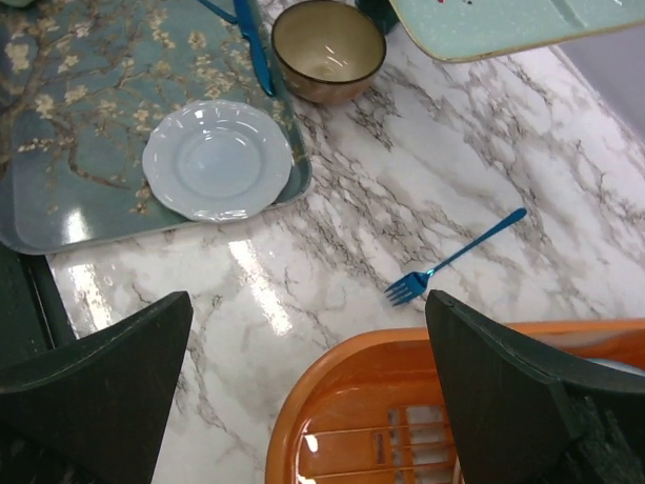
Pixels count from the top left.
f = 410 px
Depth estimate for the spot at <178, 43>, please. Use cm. 50.7cm.
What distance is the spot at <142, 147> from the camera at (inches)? 17.4in.
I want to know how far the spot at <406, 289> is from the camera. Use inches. 16.5in.
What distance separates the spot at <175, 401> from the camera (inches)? 13.9in.
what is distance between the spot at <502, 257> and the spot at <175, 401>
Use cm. 36.1cm.
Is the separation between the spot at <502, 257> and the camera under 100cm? Yes.
